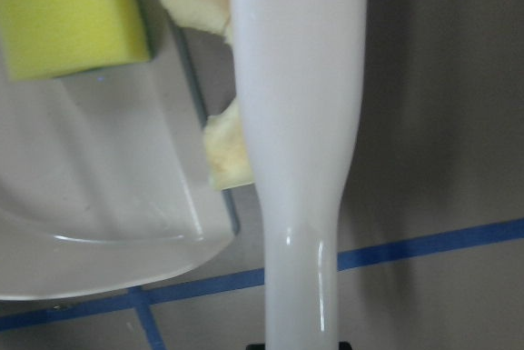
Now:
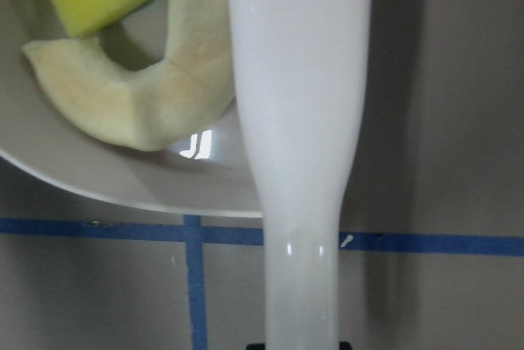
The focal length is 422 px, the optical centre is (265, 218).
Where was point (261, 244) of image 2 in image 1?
[201, 293]
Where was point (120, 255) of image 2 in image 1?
[85, 331]
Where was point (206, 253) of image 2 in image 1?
[155, 313]
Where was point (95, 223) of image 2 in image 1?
[56, 308]
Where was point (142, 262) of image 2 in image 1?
[105, 333]
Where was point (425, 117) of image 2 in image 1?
hidden
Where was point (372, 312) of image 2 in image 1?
hidden
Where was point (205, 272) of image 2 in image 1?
[160, 330]
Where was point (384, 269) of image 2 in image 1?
hidden
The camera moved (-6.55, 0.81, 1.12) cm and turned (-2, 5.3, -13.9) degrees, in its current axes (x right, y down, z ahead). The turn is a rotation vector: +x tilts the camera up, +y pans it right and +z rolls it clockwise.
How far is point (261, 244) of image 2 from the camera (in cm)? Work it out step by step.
In image 1: (201, 293)
Lens distortion: small
Corrected for the turn = (201, 293) rotated by (2, -5.3, 13.9) degrees = (146, 257)
Disparity in x = 146 − 261 = -115 px
Pixels from centre = 146 − 265 = -119 px
Depth = (focal length × move right − pixels from centre × move ahead) / disparity = (422 × (-6.55) − (-119) × 1.12) / (-115) = (-2764.1 − (-133.28)) / (-115) = -2630.82 / (-115) = 22.9 cm
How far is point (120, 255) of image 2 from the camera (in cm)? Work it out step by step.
In image 1: (85, 331)
Lens distortion: small
Corrected for the turn = (85, 331) rotated by (2, -5.3, 13.9) degrees = (17, 267)
Disparity in x = 17 − 120 = -103 px
Pixels from centre = 17 − 265 = -248 px
Depth = (focal length × move right − pixels from centre × move ahead) / disparity = (422 × (-6.55) − (-248) × 1.12) / (-103) = (-2764.1 − (-277.76)) / (-103) = -2486.34 / (-103) = 24.1 cm
